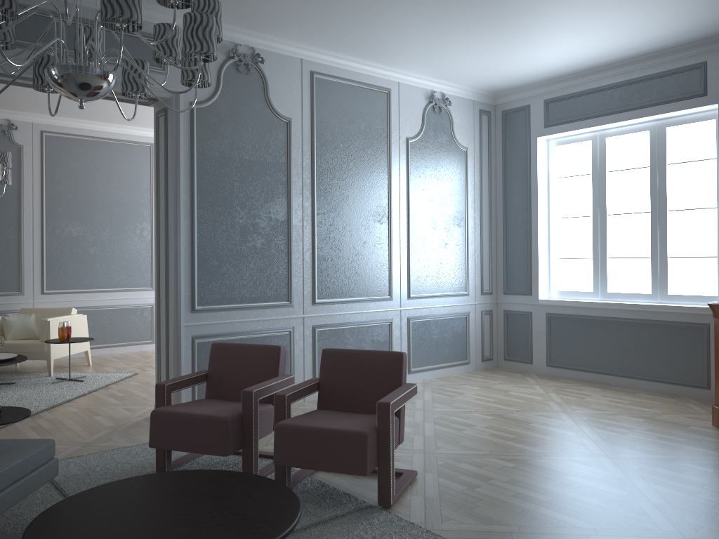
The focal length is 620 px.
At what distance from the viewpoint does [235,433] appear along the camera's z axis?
2.94 meters

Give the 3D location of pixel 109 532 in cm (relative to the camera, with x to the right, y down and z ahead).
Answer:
(-78, 85, 194)

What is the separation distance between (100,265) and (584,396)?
553 centimetres

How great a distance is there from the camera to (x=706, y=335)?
4.76 meters

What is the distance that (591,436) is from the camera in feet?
12.5

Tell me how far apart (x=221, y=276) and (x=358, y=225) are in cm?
131

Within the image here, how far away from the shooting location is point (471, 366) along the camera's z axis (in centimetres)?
606

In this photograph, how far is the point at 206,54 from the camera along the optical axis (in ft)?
7.02

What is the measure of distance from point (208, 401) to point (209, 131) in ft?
6.44

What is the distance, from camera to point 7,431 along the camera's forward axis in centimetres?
401

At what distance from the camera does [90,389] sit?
5.27 metres

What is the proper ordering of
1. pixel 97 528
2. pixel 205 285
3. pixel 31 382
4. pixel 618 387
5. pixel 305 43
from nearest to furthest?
pixel 97 528 < pixel 205 285 < pixel 305 43 < pixel 618 387 < pixel 31 382

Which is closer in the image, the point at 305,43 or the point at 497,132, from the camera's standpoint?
the point at 305,43

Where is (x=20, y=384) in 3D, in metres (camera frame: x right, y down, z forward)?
(-3.01, 1.12, 5.51)

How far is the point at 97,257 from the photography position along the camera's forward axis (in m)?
7.36

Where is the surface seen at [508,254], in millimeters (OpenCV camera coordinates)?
(1482, -42, 6213)

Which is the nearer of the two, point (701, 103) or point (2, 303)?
point (701, 103)

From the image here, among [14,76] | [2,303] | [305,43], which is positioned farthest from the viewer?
[2,303]

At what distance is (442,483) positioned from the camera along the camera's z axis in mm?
3020

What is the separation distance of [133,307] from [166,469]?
15.8 ft

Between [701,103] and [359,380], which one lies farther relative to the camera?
[701,103]

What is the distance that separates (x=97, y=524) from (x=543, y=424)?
2.94 m

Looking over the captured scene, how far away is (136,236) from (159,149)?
11.9ft
